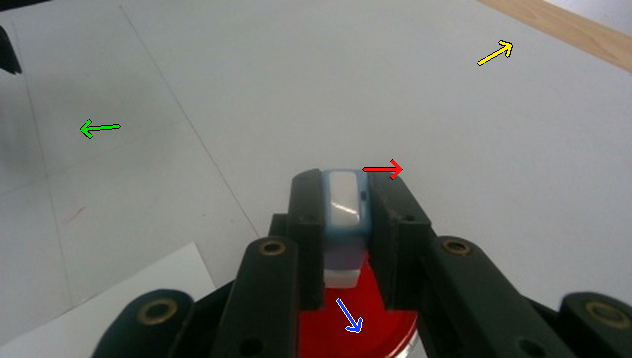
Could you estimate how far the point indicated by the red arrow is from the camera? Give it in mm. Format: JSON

{"estimate_mm": 198}

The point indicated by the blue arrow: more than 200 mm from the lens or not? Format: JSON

{"estimate": false}

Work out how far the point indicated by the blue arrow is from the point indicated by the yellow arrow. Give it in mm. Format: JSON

{"estimate_mm": 266}

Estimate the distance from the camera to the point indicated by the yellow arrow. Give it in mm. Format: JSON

{"estimate_mm": 271}

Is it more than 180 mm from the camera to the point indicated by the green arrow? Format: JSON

{"estimate": true}

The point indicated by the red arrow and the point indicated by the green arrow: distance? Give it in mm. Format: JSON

{"estimate_mm": 217}

